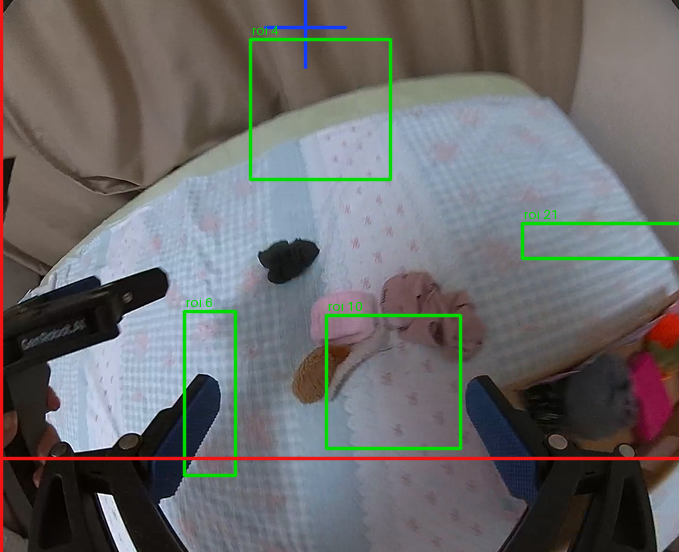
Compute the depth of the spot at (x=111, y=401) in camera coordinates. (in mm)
~386mm
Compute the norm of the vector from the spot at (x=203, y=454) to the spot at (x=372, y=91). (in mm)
~721mm
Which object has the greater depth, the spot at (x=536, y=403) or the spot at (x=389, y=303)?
the spot at (x=389, y=303)
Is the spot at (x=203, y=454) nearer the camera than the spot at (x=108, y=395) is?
yes
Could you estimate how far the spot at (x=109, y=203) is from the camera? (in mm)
~620mm
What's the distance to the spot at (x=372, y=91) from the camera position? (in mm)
~538mm
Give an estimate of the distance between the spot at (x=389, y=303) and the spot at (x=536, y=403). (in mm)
~195mm
